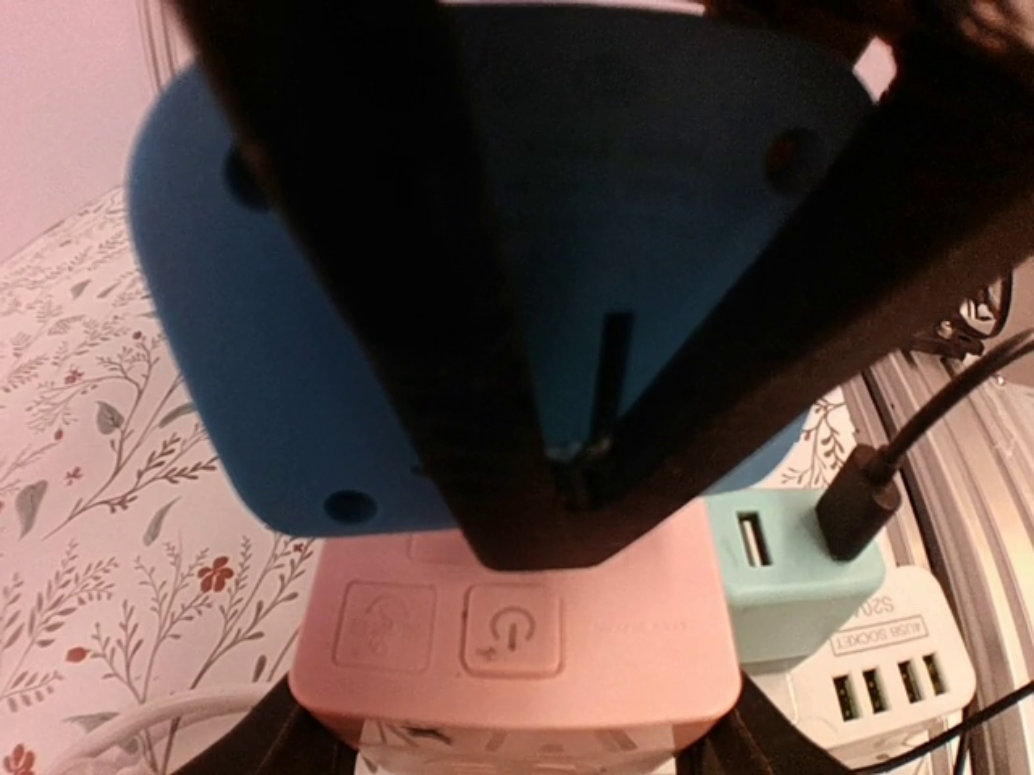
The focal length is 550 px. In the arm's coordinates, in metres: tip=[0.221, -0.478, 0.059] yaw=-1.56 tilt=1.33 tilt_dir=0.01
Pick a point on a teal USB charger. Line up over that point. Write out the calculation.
Teal USB charger: pixel (792, 596)
Going straight down, the gripper lands at: (514, 664)
Gap right in the image ≈ 0.048 m
Gap up in the image ≈ 0.001 m
Image right, in the arm's axes = (cos(yaw), sin(yaw)) = (cos(-1.56), sin(-1.56)) = (0.011, -1.000)
Image up, in the arm's axes = (-sin(yaw), cos(yaw)) = (1.000, 0.011)
Move = gap right · image right + gap up · image up = 0.048 · (0.011, -1.000) + 0.001 · (1.000, 0.011) = (0.002, -0.048) m
Target = tip + move = (0.221, -0.478) + (0.002, -0.048) = (0.223, -0.526) m
Length of the move = √(0.002² + (-0.048)²) = 0.048 m
Lined up already (within 0.02 m)? 0.048 ≥ 0.02, so no
